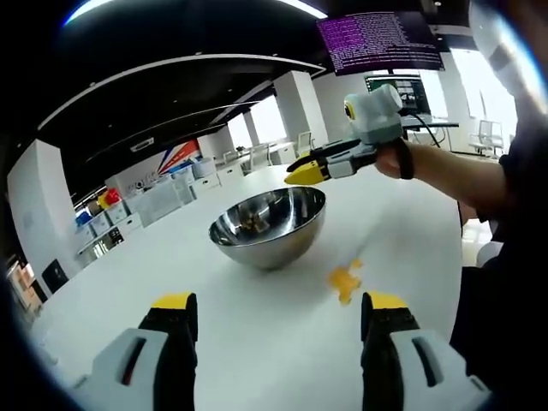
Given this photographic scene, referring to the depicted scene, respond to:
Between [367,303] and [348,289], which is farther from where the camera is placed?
[348,289]

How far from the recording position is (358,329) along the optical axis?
15.2cm

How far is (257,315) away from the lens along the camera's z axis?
211mm

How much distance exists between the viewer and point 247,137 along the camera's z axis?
588.5 cm

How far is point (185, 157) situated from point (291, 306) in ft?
24.177

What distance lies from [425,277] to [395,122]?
20.8 cm

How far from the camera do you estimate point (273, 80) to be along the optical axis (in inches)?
153.33

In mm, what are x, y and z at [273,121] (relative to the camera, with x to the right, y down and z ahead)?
(-197, -2695, 5088)

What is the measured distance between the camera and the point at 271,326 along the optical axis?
190 millimetres

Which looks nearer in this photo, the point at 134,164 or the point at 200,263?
the point at 200,263

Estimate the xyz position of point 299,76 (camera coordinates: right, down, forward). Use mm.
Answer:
(468, -3232, 3539)

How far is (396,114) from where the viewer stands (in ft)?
0.583

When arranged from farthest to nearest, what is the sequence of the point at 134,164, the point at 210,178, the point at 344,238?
the point at 134,164 > the point at 210,178 > the point at 344,238

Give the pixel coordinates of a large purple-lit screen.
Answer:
(380, 40)

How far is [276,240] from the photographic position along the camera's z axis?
210 millimetres

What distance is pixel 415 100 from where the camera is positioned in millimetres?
576

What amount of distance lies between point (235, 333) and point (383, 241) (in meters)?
0.265

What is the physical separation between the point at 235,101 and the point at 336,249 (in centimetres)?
600.1
